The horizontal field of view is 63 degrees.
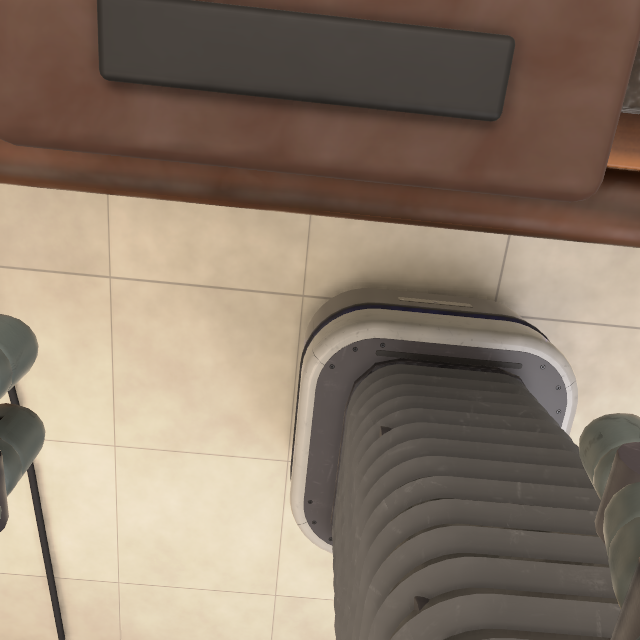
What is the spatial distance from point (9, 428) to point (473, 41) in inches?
8.78

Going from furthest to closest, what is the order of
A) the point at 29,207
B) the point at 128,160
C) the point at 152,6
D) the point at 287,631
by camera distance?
the point at 287,631 > the point at 29,207 > the point at 128,160 > the point at 152,6

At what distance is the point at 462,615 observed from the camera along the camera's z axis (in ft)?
1.268

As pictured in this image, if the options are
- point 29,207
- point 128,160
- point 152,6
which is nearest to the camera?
point 152,6

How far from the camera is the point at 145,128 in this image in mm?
240

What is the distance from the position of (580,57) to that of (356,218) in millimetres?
157

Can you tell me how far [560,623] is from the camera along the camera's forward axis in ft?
1.262

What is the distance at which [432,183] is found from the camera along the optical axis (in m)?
0.252

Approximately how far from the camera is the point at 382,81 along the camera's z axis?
0.226 m

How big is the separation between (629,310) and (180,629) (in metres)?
1.345

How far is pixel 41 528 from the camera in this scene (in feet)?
4.102

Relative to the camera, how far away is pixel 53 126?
240mm

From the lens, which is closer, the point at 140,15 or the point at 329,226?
the point at 140,15

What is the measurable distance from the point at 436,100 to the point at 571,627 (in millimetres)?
384

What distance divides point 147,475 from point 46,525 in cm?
29.8

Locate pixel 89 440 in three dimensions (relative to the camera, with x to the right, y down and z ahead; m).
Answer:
(-0.529, 0.276, 1.191)

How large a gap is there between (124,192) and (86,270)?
0.807 metres

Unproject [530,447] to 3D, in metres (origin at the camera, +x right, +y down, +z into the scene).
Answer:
(0.249, 0.151, 0.614)

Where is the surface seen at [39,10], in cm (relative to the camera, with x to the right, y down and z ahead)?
(-12.2, -13.4, 22.5)

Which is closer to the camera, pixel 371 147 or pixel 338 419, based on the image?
pixel 371 147

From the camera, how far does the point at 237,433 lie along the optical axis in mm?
1184

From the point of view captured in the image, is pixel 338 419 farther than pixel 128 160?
Yes

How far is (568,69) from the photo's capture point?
232 mm
